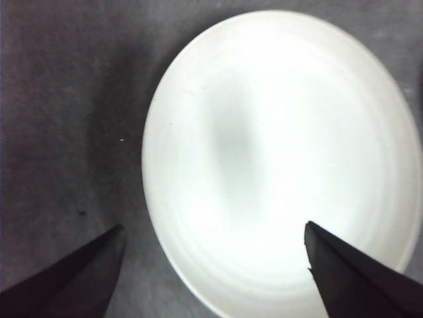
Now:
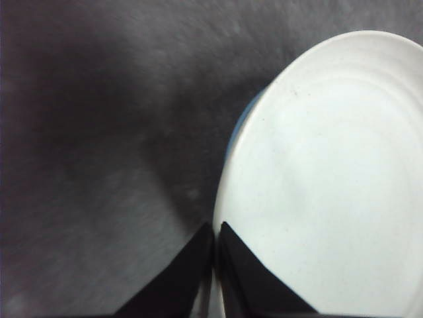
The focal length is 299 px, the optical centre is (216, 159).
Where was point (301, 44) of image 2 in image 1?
out of view
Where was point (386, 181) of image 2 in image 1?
out of view
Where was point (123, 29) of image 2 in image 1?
out of view
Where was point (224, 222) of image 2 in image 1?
on the gripper
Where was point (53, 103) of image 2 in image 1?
out of view
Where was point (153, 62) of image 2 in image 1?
out of view
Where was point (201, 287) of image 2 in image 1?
on the gripper
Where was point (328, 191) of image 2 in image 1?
out of view
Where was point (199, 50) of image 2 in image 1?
out of view
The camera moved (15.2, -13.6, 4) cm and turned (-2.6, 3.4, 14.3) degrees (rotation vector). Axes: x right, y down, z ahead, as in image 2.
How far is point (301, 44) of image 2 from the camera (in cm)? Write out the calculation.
In image 1: out of view, so can't triangulate
Estimated depth ≈ 28.9 cm
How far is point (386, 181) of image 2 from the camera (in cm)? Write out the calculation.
In image 1: out of view, so can't triangulate
Estimated depth ≈ 19.1 cm
